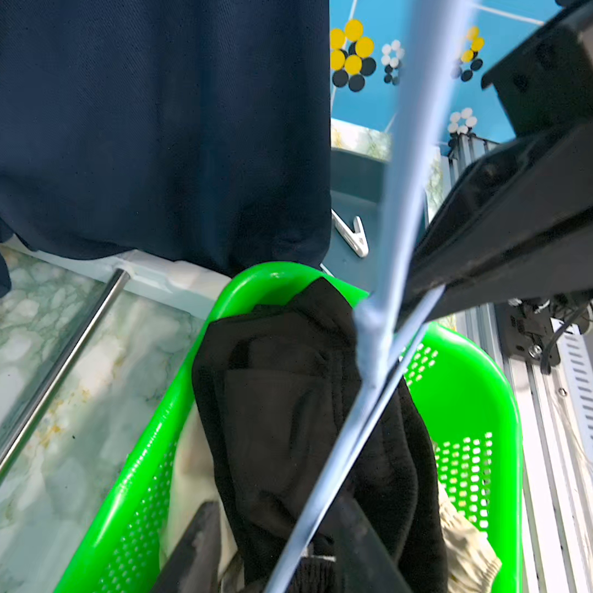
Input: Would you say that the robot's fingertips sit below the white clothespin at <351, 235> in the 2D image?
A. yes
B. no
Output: A.
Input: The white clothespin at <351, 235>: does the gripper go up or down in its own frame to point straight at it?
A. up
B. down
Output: B.
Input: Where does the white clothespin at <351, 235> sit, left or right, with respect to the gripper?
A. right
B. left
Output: A.
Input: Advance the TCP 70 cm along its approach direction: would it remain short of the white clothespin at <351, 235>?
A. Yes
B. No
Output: B.
